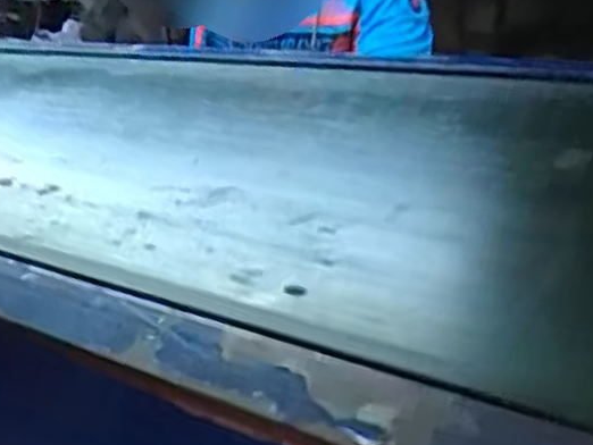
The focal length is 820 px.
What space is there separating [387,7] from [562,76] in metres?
0.740

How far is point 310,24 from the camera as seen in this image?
1.304 m

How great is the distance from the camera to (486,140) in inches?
20.80

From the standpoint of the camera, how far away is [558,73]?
1.912 feet

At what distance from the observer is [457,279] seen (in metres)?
0.646

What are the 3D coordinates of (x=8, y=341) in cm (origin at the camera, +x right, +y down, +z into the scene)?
(-9.6, 4.0, 26.1)

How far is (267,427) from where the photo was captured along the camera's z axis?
0.208m

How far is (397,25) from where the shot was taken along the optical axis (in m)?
1.304

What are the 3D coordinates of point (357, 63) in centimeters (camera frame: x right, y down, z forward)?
(4.7, -12.8, 66.8)

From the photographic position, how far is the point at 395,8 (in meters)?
1.283

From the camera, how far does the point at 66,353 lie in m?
0.247

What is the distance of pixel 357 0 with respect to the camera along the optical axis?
1.288m

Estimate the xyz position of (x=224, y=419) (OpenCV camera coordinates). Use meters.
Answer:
(-0.019, 0.052, 0.214)
